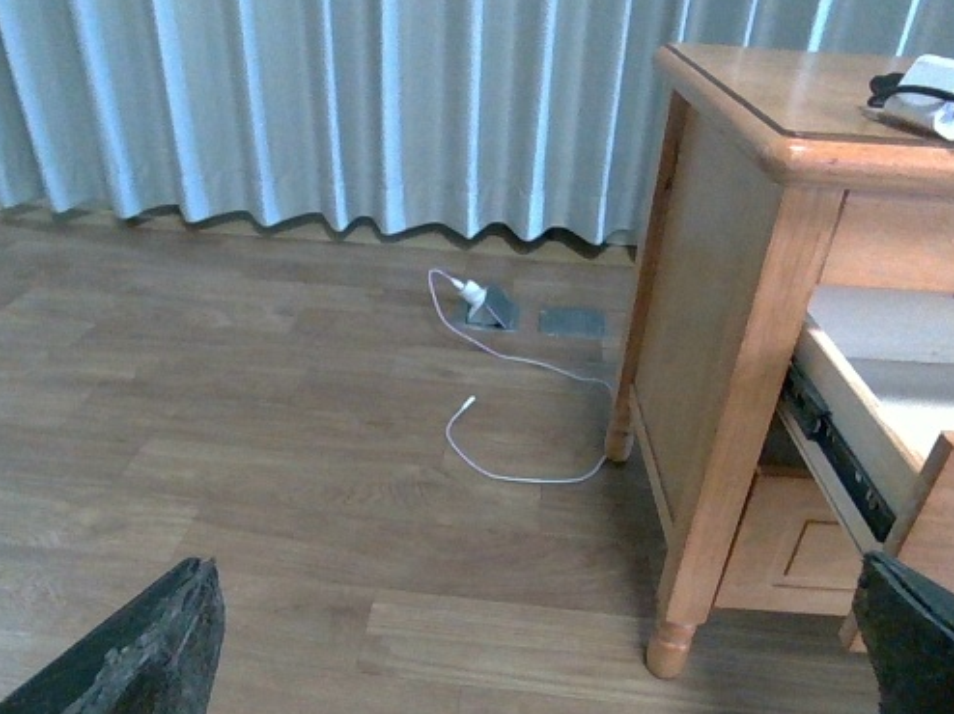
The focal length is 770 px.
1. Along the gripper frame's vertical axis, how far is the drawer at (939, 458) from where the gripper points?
down: 117 millimetres
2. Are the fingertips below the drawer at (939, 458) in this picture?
yes
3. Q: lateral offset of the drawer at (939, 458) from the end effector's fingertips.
right: 219 millimetres
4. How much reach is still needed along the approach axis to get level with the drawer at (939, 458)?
224 millimetres
